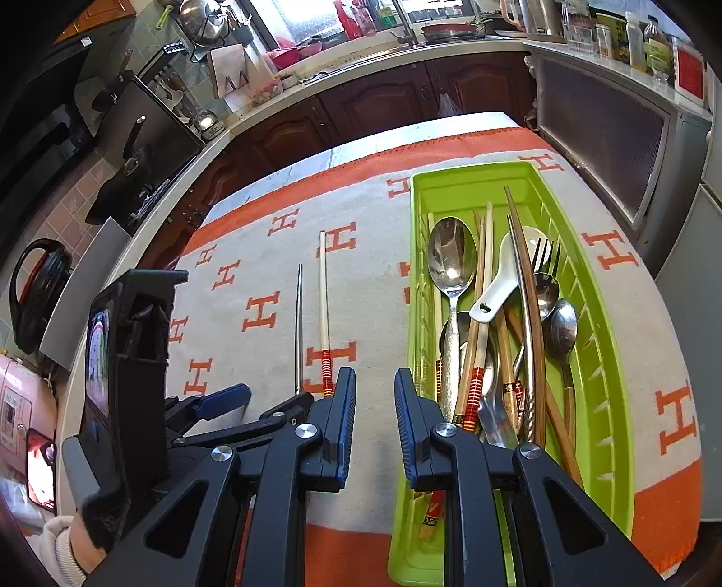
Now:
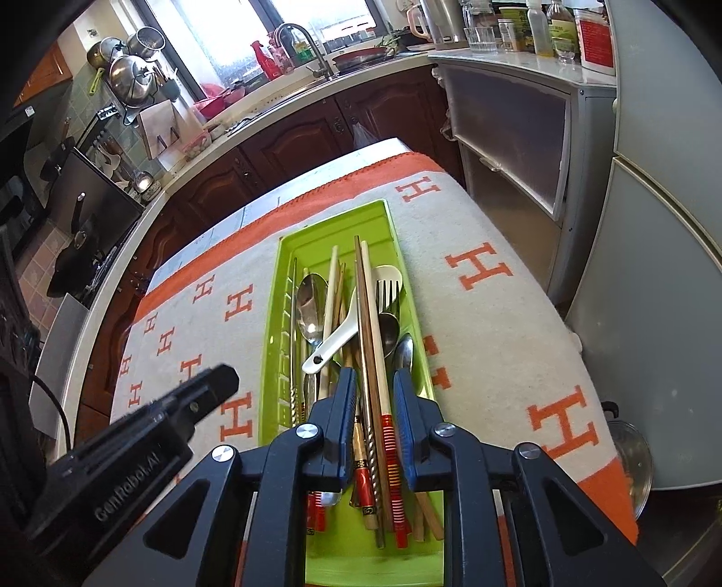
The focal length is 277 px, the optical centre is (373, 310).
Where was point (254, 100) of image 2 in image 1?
[332, 56]
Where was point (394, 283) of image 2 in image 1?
[550, 244]
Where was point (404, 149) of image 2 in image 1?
[515, 124]
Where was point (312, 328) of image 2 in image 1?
[452, 275]
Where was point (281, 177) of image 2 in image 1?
[358, 133]
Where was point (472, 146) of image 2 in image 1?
[557, 139]
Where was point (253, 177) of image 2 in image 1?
[329, 129]
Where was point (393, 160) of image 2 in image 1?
[508, 132]
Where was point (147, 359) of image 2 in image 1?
[199, 292]
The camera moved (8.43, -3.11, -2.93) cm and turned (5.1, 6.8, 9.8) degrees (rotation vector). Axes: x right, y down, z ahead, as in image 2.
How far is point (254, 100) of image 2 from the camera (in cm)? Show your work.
Match in image 1: (332, 56)
Lens distortion: too large to triangulate
Estimated depth ~ 101.7 cm
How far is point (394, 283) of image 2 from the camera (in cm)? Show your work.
Match in image 1: (550, 244)
Lens distortion: too large to triangulate
Estimated depth ~ 21.3 cm
